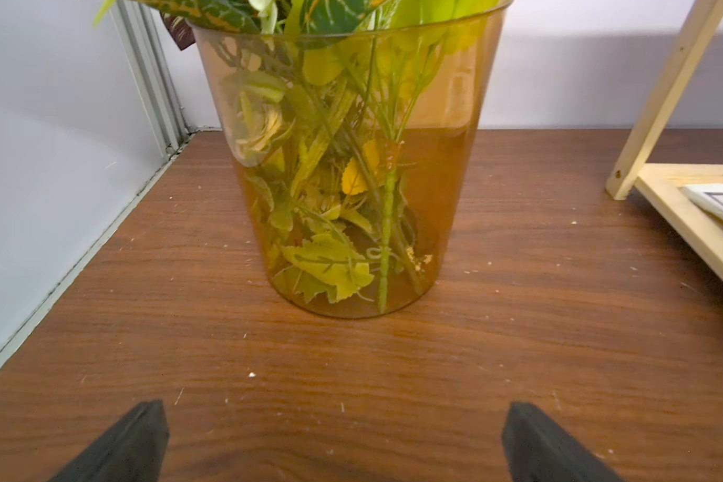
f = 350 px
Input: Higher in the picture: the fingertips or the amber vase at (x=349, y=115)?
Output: In the picture, the amber vase at (x=349, y=115) appears higher than the fingertips.
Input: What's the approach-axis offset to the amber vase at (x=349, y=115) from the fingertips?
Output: About 9.6 cm along the axis.
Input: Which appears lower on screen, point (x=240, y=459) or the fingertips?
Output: Point (x=240, y=459) is lower in the photo.
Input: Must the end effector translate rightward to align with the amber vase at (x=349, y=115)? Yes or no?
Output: Yes.
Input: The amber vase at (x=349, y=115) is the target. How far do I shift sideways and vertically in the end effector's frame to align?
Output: You'd move 1.0 cm to the right and 4.8 cm up.
